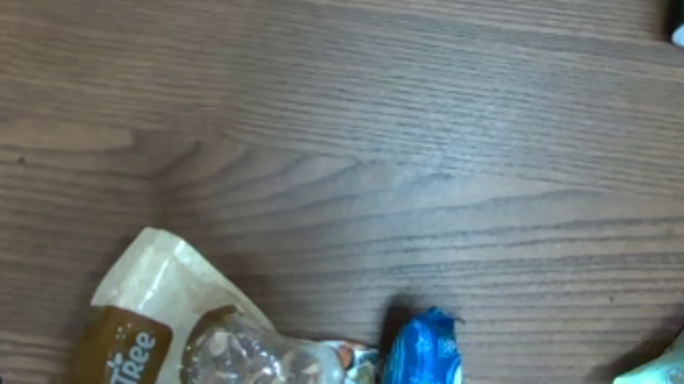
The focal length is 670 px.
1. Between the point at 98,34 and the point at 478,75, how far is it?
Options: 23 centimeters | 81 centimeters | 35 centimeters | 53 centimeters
23 centimeters
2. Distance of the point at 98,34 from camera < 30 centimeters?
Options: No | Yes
No
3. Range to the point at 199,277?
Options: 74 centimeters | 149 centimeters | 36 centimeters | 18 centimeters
36 centimeters
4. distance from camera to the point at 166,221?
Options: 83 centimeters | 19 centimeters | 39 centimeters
39 centimeters
